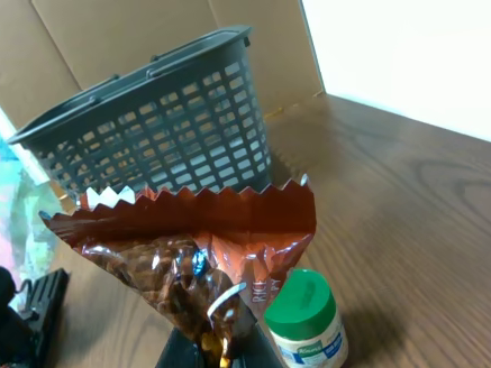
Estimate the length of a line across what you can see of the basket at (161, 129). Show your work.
True size ≈ 37.5 cm
Opposite edges: (21, 143), (258, 106)
Size in the image = √((258 - 21)² + (143 - 106)²) = 240 px
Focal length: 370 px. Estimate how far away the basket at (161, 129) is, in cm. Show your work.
Distance from the camera = focal length × true size / size in the image = 370 × 37.5 / 240 = 57.8 cm
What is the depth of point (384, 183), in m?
0.56
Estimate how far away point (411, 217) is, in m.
0.47
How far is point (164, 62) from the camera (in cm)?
74.3
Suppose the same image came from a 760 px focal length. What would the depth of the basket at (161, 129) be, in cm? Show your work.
Distance from the camera = focal length × true size / size in the image = 760 × 37.5 / 240 = 118.8 cm
